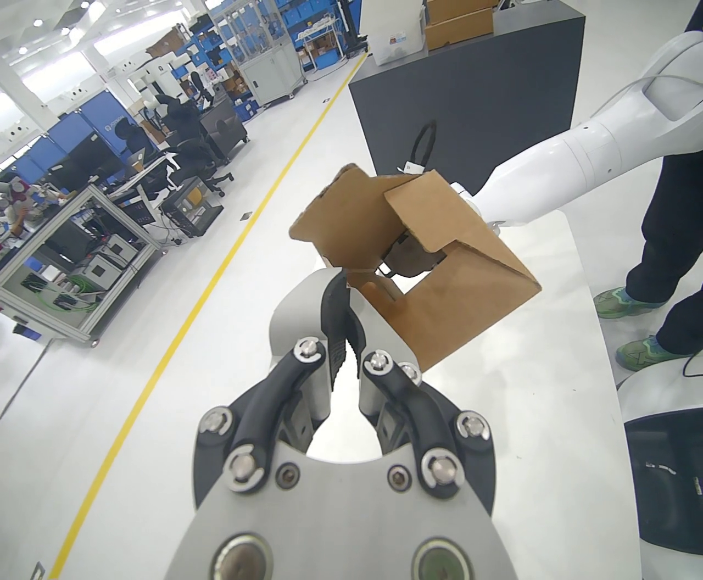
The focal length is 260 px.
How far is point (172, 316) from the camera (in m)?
2.052
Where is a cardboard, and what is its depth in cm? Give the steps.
Location: (472, 24)
Endpoints: (426, 38), (492, 19)
Size in pixels = √((492 − 426)² + (38 − 19)²) = 69 px
Actual size ≈ 20.3 cm
Depth = focal length × actual size / size in pixels = 260 × 20.3 / 69 = 76.5 cm
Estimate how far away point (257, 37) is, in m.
4.635
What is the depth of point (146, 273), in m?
2.718
